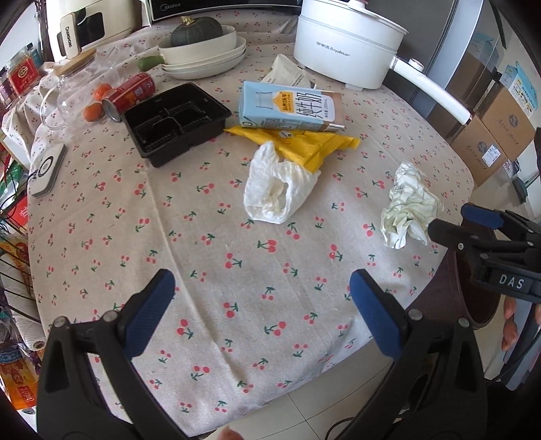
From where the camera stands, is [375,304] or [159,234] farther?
[159,234]

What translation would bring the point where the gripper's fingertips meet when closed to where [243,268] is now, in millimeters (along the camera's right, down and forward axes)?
(-16, 14, 47)

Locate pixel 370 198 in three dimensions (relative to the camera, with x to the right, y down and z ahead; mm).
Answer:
(120, -16, 208)

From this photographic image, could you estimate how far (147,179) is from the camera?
0.683ft

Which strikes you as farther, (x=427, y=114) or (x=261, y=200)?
(x=427, y=114)

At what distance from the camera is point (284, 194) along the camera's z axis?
18.4cm

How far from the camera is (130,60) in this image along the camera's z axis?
0.943ft

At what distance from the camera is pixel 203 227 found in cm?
19.1

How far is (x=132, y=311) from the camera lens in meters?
0.066

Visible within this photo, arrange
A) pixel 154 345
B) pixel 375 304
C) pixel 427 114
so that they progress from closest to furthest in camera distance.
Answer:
pixel 375 304
pixel 154 345
pixel 427 114

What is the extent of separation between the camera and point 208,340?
145 mm

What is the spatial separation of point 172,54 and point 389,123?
1.309 feet

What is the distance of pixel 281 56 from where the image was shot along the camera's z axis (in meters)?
0.233

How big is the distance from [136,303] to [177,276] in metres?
0.101

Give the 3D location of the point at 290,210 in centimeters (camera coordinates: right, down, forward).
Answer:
(2.5, -0.2, 18.3)

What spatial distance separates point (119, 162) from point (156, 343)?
0.216 m

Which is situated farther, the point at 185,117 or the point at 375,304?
the point at 185,117

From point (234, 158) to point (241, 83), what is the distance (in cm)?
16.7

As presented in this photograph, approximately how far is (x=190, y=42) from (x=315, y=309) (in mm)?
428

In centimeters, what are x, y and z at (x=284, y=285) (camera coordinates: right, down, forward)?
(2.0, 6.3, 17.3)

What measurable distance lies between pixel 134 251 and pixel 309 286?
0.169 m

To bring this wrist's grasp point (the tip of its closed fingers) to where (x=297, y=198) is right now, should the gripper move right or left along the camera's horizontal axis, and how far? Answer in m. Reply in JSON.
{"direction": "right", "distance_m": 0.032}

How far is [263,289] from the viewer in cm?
17.0

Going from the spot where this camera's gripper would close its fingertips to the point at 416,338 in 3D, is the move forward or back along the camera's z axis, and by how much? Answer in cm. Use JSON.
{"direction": "back", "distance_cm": 8.2}

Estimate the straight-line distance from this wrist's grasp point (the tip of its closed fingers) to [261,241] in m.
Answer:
0.061

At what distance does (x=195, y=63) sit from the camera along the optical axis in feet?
0.877

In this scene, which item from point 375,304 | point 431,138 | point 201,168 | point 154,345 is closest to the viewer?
point 375,304
